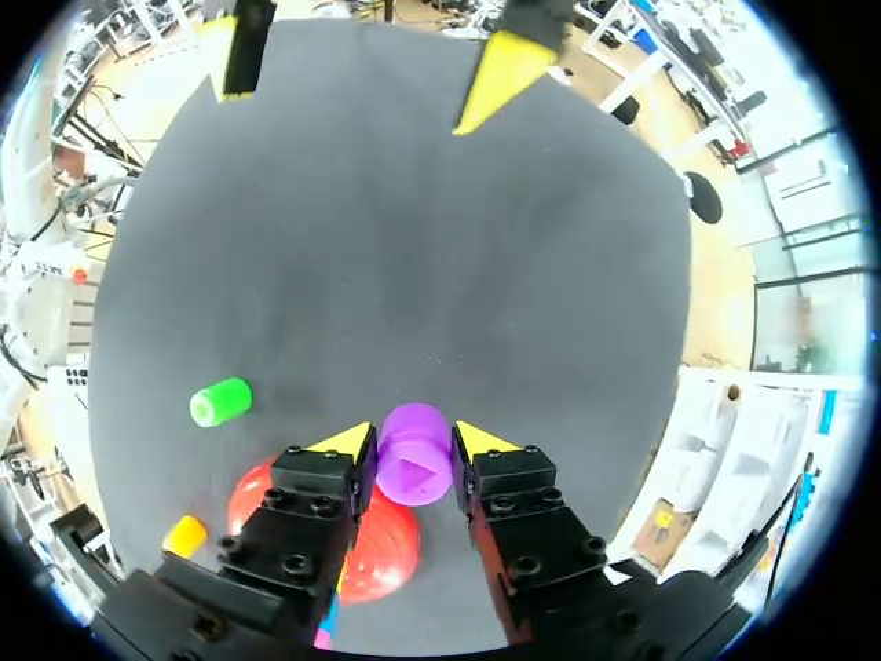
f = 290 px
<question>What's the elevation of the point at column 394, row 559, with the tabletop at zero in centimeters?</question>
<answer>2.6</answer>
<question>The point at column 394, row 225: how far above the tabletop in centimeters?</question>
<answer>0.0</answer>
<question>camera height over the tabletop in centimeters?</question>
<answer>20.7</answer>
